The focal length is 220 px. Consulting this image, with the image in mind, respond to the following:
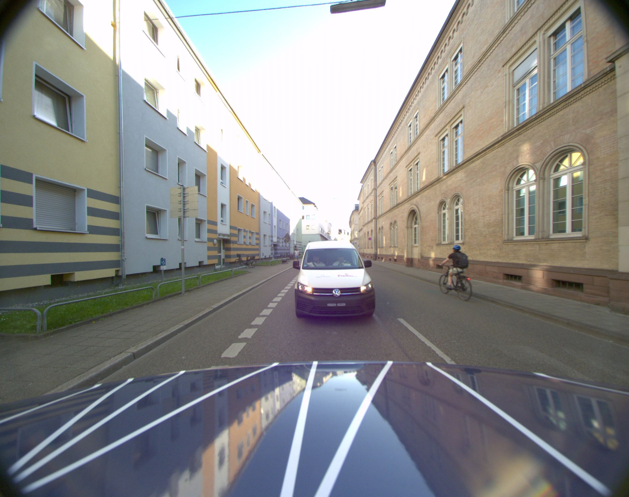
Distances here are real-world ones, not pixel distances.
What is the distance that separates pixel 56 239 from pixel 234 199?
40.1ft

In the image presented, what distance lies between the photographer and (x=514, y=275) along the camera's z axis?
8.24 m

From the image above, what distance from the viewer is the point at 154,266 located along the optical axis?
938 centimetres

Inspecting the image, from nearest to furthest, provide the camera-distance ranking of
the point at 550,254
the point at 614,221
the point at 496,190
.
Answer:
the point at 614,221 → the point at 550,254 → the point at 496,190

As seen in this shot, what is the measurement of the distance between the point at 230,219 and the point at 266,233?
9545mm

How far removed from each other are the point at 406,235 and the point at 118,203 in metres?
19.0

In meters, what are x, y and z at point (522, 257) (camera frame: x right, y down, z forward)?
(7.46, 0.25, 7.98)

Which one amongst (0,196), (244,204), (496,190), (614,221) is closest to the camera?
(0,196)

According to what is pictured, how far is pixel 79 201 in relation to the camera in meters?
6.57

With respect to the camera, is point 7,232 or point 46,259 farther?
point 46,259

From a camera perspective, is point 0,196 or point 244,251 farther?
point 244,251

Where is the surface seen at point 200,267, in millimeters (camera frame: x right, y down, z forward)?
(-6886, 978, 13211)

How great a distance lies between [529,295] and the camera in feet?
24.7

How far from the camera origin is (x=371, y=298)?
15.1 ft

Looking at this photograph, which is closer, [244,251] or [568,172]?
[568,172]

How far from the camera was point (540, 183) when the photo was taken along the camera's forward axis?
726 cm

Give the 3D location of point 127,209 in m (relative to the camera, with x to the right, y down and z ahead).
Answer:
(-6.93, -1.54, 8.11)

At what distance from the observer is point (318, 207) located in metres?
72.6

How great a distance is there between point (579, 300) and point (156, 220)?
15347 mm

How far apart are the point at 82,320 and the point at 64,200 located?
4.16 m

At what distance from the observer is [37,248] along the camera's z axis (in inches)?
218

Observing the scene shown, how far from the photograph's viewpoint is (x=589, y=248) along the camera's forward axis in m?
5.94

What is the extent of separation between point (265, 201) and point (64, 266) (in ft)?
68.2
